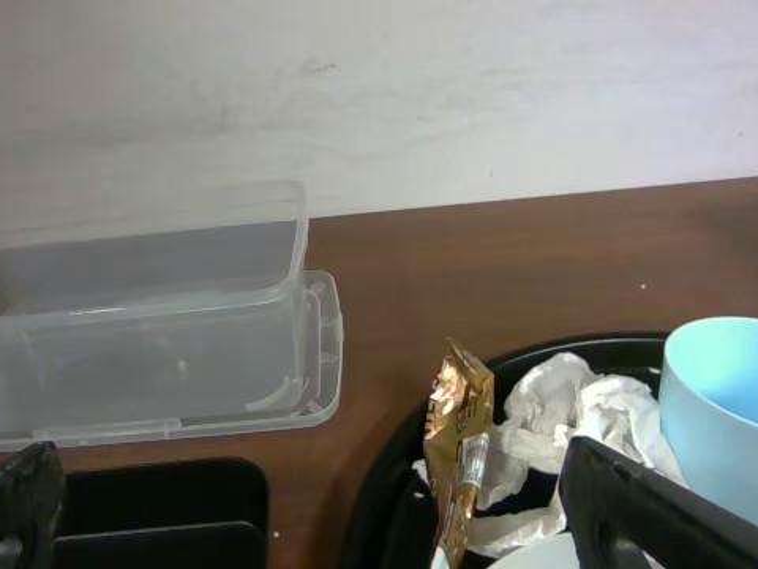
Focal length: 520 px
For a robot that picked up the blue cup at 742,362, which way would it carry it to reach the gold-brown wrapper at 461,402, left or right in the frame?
left
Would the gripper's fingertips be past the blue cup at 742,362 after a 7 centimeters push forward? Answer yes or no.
no
